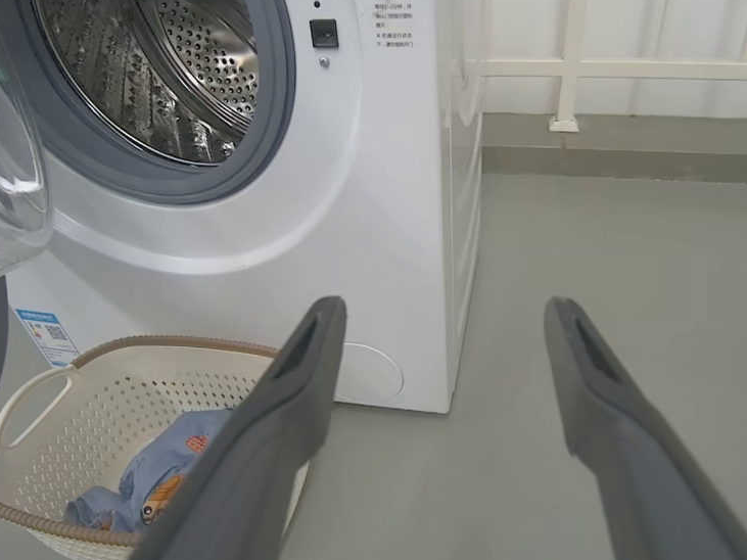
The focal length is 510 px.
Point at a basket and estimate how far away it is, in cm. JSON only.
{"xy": [145, 377], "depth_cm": 59.1}
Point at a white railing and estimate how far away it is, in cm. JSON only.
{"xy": [572, 68], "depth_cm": 110.1}
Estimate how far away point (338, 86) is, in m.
0.415
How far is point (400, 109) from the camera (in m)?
0.400
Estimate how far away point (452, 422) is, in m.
0.606
